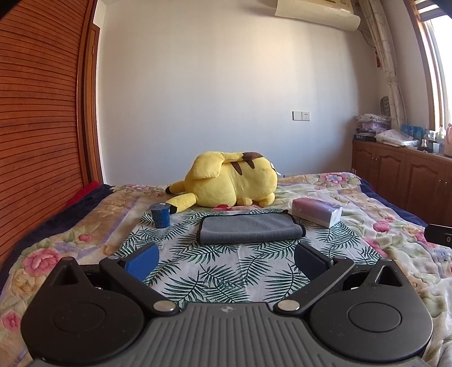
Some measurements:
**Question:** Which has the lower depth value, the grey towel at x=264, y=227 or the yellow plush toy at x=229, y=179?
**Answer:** The grey towel is the nearer one.

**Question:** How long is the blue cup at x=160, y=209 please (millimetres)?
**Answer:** Estimated 79 mm.

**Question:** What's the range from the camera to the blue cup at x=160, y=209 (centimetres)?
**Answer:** Its depth is about 61.3 cm.

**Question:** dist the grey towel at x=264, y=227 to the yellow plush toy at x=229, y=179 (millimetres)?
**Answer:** It's about 305 mm.

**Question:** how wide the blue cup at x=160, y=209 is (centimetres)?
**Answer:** It measures about 5.6 cm.

